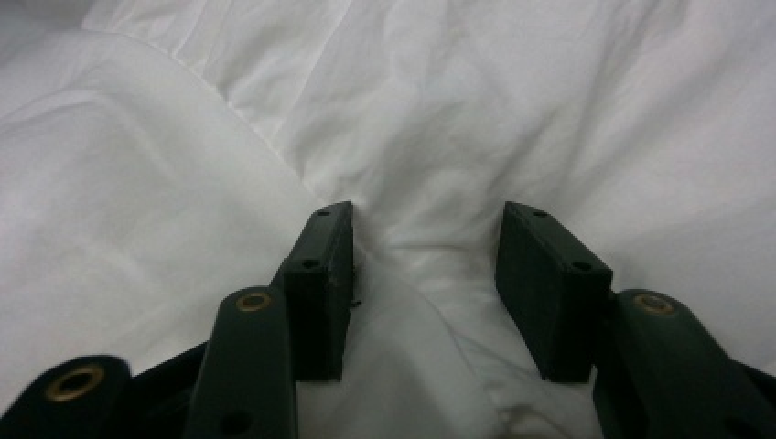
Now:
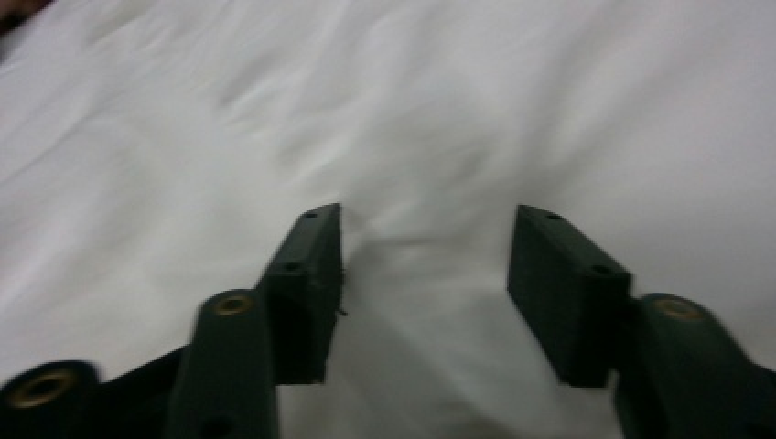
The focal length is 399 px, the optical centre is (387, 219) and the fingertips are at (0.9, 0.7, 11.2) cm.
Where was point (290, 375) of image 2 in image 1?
[306, 372]
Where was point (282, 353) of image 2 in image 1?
[300, 350]
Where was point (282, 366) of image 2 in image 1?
[300, 363]
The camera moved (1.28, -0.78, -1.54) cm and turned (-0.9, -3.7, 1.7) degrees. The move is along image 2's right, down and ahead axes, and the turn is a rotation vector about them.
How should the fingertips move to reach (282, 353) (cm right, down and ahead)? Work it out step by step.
Same point in image 1: (300, 350)
Lens distortion: small
Without the rotation = (300, 350) rotated by (0.9, 3.7, -1.7) degrees = (331, 344)
Disparity in x = 331 - 282 = 49 px
Pixels from centre = 331 - 387 = -56 px
Depth = (focal length × move right - pixels from centre × move ahead) / disparity = (399 × 1.28 - (-56) × (-1.54)) / 49 = (510.72 - 86.24) / 49 = 424.48 / 49 = 8.7 cm
Right of the camera = (x - centre x) × depth / focal length = (282 - 387) × 8.7 / 399 = -2.3 cm
Down from the camera = (y - centre y) × depth / focal length = (353 - 219) × 8.7 / 399 = 2.9 cm
From the fingertips = (right, down, depth) - fingertips = (-2.3, 2.9, 8.7) - (0.9, 0.7, 11.2) = (-3.2, 2.2, -2.5) cm
Would the fingertips close on that exact spot? maybe
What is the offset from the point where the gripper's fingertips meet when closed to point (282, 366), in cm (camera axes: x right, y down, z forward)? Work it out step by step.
Same point in image 1: (300, 363)
Lens distortion: small
Without the rotation = (300, 363) rotated by (0.9, 3.7, -1.7) degrees = (331, 356)
Disparity in x = 331 - 282 = 49 px
Pixels from centre = 331 - 387 = -56 px
Depth = (focal length × move right - pixels from centre × move ahead) / disparity = (399 × 1.28 - (-56) × (-1.54)) / 49 = (510.72 - 86.24) / 49 = 424.48 / 49 = 8.7 cm
Right of the camera = (x - centre x) × depth / focal length = (282 - 387) × 8.7 / 399 = -2.3 cm
Down from the camera = (y - centre y) × depth / focal length = (366 - 219) × 8.7 / 399 = 3.2 cm
From the fingertips = (right, down, depth) - fingertips = (-2.3, 3.2, 8.7) - (0.9, 0.7, 11.2) = (-3.2, 2.5, -2.5) cm
Would the fingertips close on that exact spot? maybe
